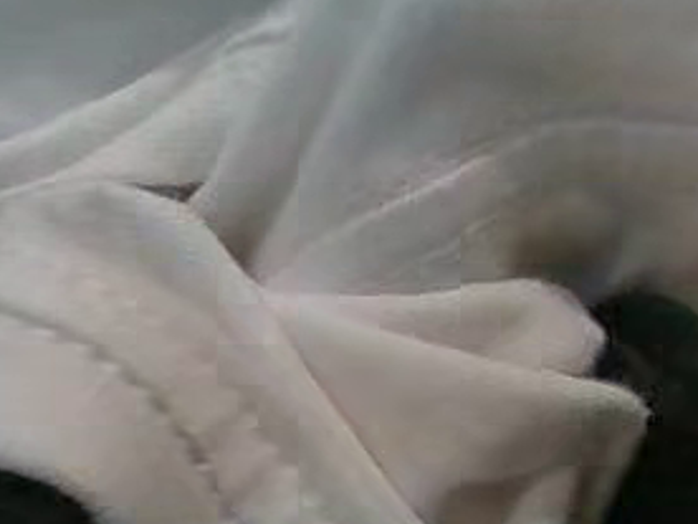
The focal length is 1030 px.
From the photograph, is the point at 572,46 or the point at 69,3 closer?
the point at 572,46

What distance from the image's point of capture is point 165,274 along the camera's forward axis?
7.2 centimetres

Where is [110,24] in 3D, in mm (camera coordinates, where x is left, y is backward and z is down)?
(26, -110, -25)

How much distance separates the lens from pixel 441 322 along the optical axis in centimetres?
8.1

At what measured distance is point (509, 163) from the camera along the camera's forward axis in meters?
0.082

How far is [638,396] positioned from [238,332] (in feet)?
0.102

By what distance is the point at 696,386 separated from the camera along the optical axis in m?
0.074

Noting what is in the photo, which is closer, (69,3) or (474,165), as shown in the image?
(474,165)

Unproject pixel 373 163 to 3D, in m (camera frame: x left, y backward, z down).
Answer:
(-0.002, -0.084, -0.008)

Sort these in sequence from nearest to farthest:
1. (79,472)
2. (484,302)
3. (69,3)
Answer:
1. (79,472)
2. (484,302)
3. (69,3)

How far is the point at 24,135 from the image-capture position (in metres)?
0.107

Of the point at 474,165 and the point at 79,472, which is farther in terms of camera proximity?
the point at 474,165

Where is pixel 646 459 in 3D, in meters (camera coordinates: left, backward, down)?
(-0.022, -0.077, 0.015)

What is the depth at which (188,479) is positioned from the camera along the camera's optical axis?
0.065 m

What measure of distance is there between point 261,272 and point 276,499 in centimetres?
2.7

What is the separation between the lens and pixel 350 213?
8.6cm

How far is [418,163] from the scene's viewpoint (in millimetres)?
83

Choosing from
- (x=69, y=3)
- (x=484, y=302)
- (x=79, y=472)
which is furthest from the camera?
(x=69, y=3)

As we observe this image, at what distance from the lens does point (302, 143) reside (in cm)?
9.0

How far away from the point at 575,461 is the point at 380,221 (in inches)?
0.95

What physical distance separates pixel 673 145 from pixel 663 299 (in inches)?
0.50
